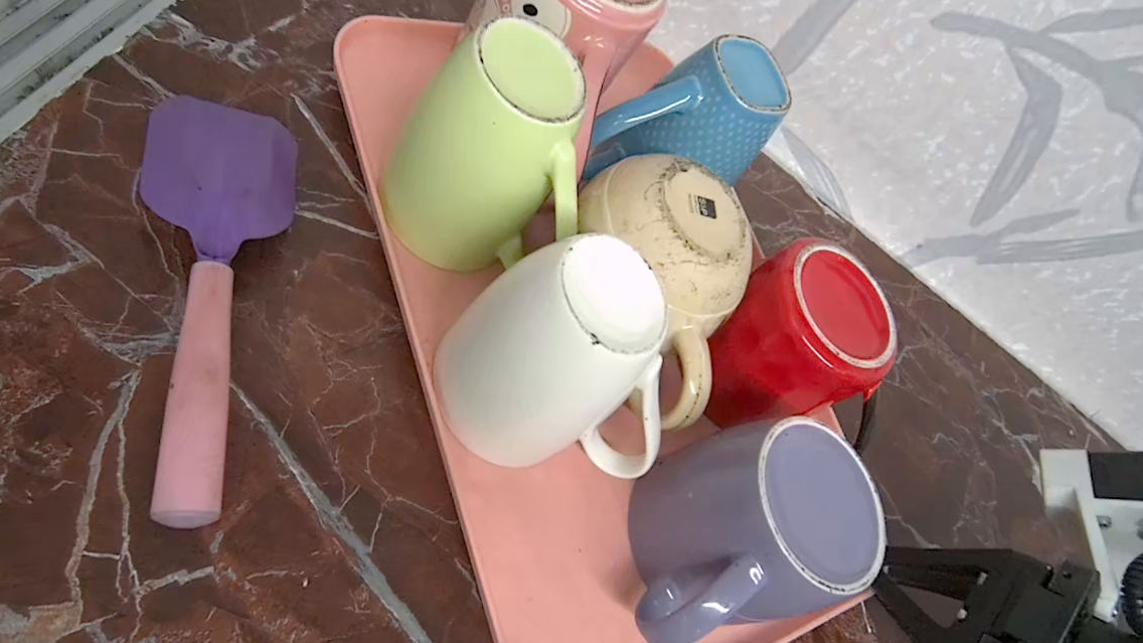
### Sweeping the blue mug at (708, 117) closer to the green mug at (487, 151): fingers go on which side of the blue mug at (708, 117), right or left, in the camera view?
right

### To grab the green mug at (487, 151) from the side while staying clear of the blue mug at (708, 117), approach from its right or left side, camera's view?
left

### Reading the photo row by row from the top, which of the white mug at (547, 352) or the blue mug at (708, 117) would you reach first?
the blue mug

